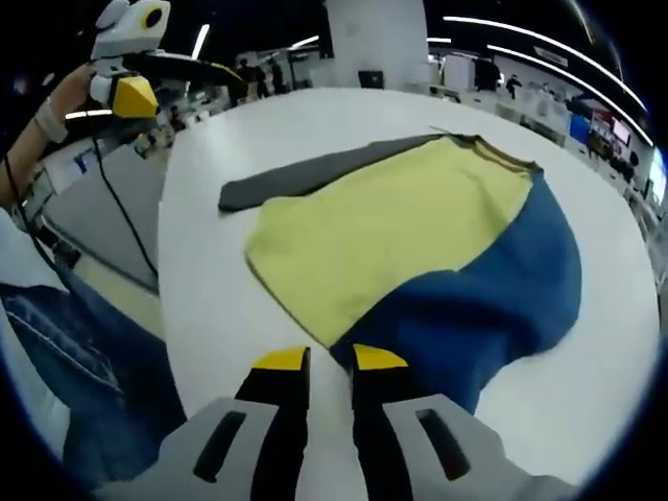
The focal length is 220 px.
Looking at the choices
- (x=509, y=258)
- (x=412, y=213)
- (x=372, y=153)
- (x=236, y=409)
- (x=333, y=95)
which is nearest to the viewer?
(x=236, y=409)

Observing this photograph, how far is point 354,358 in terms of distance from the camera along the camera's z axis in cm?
9.3

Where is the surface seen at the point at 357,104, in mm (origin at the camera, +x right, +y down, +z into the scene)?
(99, -530, 671)

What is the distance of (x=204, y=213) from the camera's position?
10.10 inches

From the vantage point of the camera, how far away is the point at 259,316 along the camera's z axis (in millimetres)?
146

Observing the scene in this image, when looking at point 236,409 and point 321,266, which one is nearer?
point 236,409

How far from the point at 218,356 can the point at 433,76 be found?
2.84 metres

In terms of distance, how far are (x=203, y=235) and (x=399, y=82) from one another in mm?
3060

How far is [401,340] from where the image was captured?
103mm

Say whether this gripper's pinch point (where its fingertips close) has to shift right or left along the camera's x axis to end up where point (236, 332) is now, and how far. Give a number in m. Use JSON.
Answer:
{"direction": "left", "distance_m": 0.077}

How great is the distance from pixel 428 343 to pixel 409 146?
0.975ft

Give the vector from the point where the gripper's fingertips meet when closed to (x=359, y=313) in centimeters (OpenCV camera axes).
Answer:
(0.7, -1.6, 0.6)

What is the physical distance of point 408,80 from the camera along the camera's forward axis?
2.08 m

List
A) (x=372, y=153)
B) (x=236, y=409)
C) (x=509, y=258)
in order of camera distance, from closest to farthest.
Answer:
1. (x=236, y=409)
2. (x=509, y=258)
3. (x=372, y=153)

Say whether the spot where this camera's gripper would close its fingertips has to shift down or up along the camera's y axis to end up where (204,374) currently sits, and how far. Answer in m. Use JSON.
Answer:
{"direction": "down", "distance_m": 0.028}

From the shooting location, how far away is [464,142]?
319mm

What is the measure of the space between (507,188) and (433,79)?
8.368 feet

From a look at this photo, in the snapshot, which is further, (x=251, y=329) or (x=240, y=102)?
(x=240, y=102)

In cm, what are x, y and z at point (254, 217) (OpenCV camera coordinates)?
(-8.3, -3.7, 23.1)

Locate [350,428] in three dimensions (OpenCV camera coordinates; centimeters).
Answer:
(1.1, 9.4, 8.9)

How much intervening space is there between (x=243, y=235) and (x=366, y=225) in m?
0.12

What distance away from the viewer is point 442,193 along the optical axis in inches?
8.48

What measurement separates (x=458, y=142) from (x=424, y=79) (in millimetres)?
2435

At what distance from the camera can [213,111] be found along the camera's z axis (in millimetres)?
3942

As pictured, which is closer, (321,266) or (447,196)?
(321,266)

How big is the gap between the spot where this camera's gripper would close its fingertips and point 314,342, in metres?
0.02

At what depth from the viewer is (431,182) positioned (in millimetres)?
234
